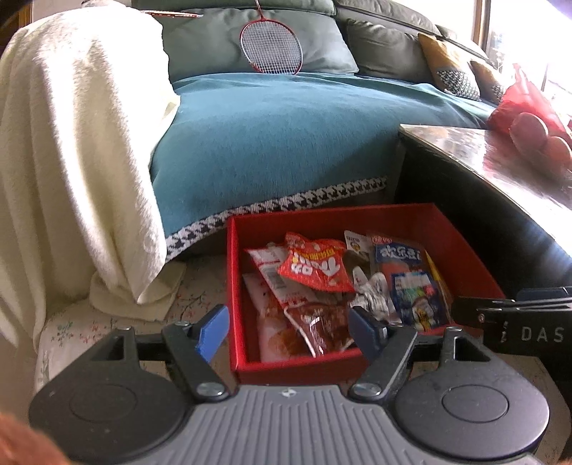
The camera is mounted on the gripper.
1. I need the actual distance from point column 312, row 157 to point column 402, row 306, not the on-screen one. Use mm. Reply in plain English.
About 198 mm, straight-line.
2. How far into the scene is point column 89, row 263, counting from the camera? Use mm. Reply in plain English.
That's 253 mm.
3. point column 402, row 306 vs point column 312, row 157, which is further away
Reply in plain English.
It would be point column 312, row 157.
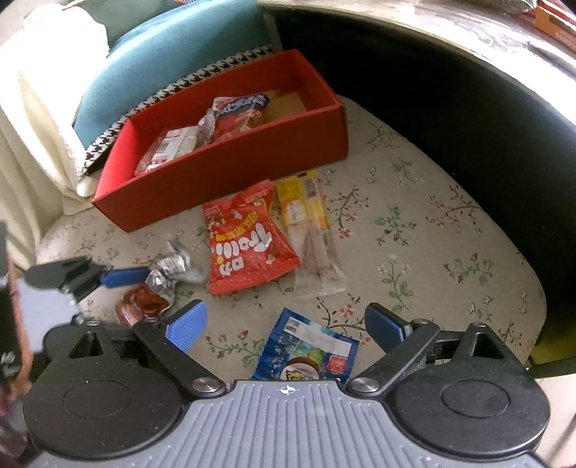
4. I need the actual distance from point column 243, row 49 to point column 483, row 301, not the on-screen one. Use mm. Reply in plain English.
About 465 mm, straight-line.
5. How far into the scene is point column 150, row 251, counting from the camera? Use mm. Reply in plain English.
That's 271 mm.
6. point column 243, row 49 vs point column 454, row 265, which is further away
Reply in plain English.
It would be point column 243, row 49.
